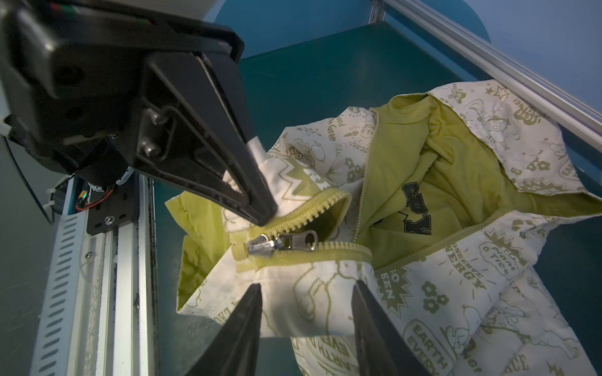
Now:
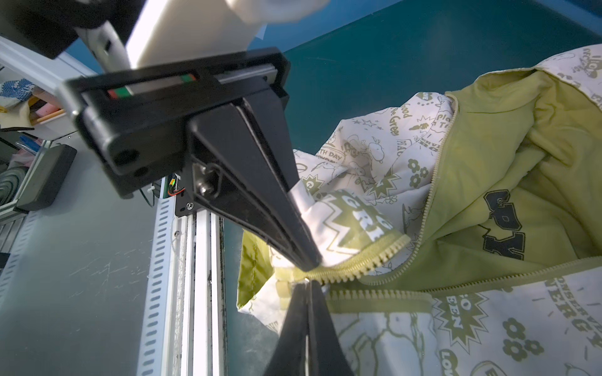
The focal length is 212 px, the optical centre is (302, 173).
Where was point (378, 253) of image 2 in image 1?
[327, 198]
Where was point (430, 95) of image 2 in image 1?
[358, 109]
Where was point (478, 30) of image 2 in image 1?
[389, 65]
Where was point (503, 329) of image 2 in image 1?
[422, 291]
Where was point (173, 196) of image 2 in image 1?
[84, 211]
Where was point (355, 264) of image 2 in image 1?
[308, 209]
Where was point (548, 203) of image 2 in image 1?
[443, 191]
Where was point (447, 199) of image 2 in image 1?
[376, 190]
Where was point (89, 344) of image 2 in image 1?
out of view
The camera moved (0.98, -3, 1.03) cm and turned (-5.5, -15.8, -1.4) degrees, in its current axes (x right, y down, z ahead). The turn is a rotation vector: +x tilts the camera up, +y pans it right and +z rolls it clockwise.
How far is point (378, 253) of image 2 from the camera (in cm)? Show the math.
Match in image 1: (327, 198)
Lens distortion: small
With the camera's turn undone = (327, 198) rotated by (5.5, 15.8, 1.4) degrees = (389, 180)
Shift in y = 180 - 253 = -73 px
Pixels from centre = 180 - 173 = 7 px
Depth = (focal length × move down - pixels from centre × move ahead) / shift = (212 × (-3) - 7 × 1.03) / (-73) = (-636 - 7.21) / (-73) = -643.21 / (-73) = 8.8 cm
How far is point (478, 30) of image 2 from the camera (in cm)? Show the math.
Match in image 1: (389, 65)
Lens distortion: small, but non-square pixels can throw off triangulation
Estimated depth ≈ 43.2 cm
